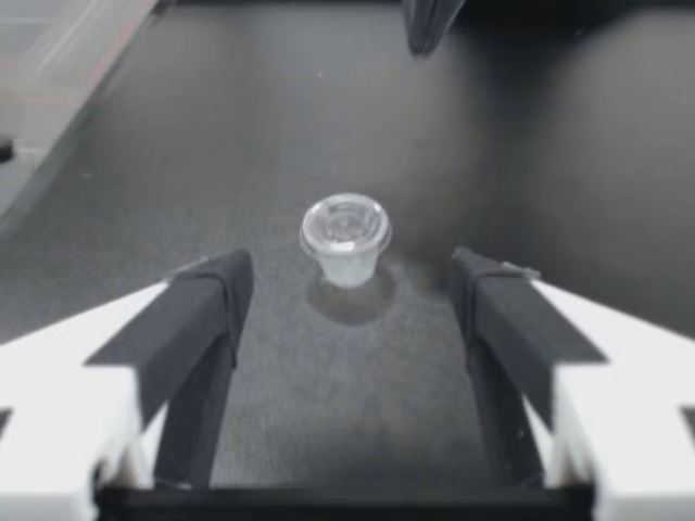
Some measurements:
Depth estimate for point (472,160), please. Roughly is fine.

445 mm

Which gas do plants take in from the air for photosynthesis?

Plants take in carbon dioxide for photosynthesis.

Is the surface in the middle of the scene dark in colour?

Yes, the surface is dark.

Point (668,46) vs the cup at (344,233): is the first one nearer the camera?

no

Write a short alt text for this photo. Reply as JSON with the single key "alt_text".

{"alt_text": "A small lidded cup on a dark surface between two gripper fingers"}

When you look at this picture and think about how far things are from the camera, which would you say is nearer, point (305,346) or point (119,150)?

point (305,346)

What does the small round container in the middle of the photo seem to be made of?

Clear plastic

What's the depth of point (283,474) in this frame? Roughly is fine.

292 mm

